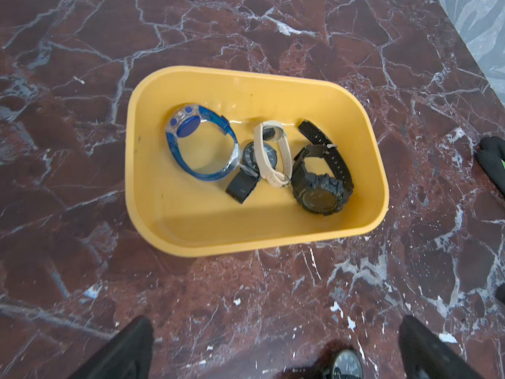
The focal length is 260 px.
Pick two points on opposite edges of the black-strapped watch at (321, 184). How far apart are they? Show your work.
True size ≈ 9.5 cm
Edges: (318, 213), (328, 138)
Apparent size = sqrt((328 - 318)^2 + (213 - 138)^2) = 76 px
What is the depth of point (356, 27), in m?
0.456
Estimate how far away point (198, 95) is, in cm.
26.7
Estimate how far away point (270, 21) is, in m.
0.391
